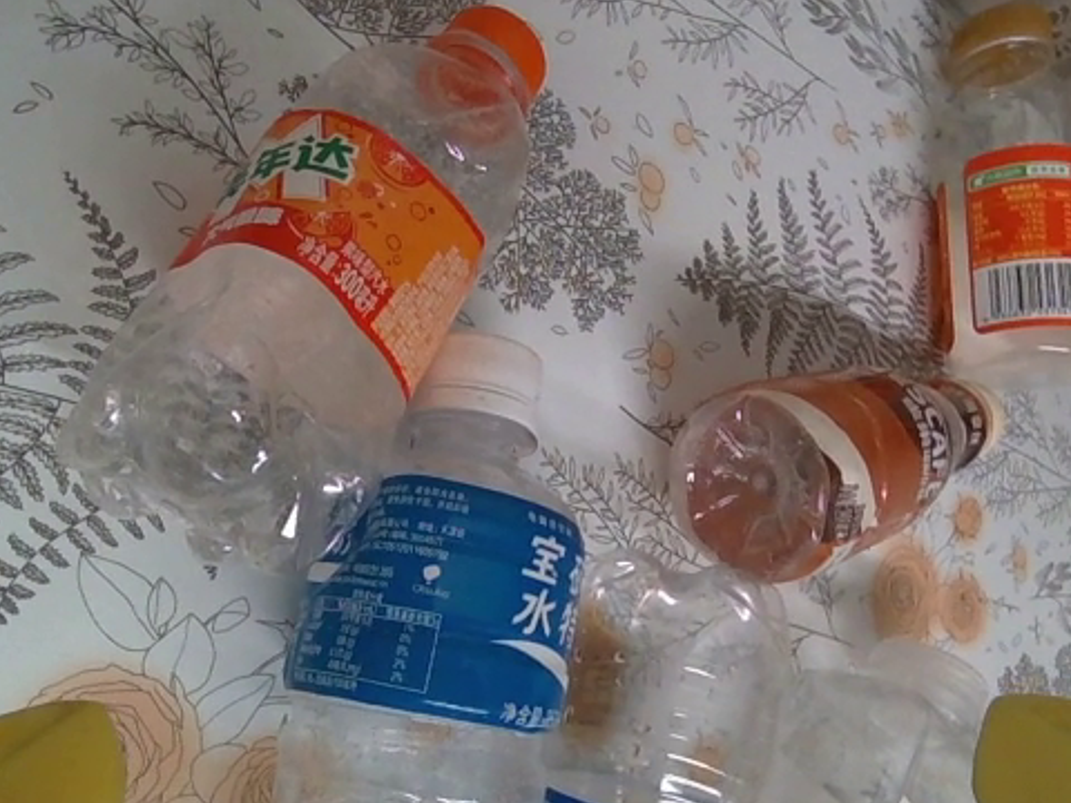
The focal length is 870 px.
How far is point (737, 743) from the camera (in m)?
0.229
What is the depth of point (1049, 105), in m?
0.344
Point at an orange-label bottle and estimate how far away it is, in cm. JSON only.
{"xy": [331, 195], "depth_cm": 17.2}
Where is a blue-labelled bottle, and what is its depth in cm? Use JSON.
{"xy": [425, 676], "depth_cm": 16.7}
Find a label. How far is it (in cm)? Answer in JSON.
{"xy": [445, 614], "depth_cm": 17.1}
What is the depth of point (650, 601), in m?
0.256
